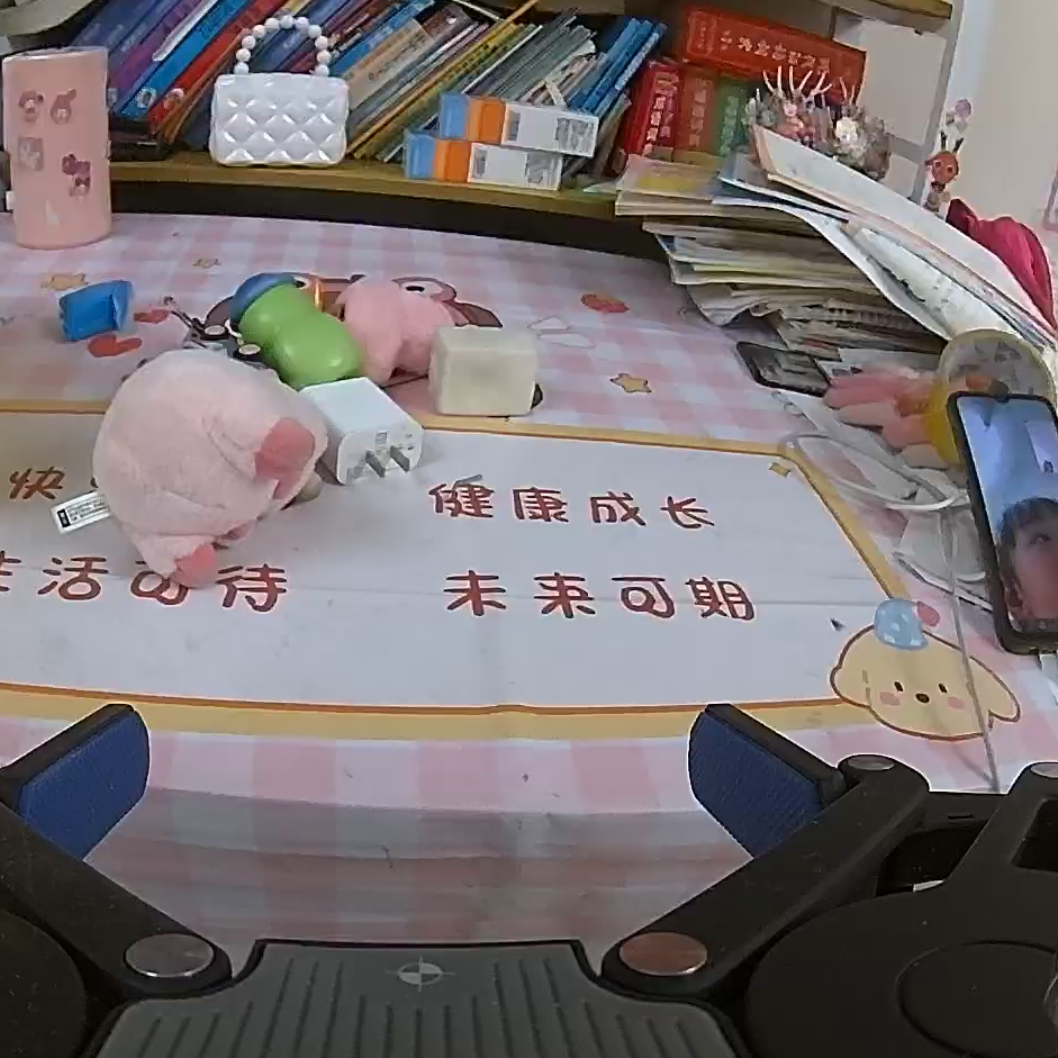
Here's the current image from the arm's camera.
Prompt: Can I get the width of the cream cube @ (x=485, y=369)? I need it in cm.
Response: Maybe 5.8 centimeters.

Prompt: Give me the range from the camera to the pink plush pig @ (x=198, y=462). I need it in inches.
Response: Estimated at 11.1 inches.

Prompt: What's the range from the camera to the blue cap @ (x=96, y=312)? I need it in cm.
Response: Maybe 47.8 centimeters.

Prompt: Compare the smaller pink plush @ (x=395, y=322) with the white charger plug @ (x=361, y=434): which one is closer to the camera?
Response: Pretty sure it's the white charger plug.

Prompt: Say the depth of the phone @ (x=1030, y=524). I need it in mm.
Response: Estimated at 353 millimeters.

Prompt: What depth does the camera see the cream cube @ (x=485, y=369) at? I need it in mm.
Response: Close to 434 millimeters.

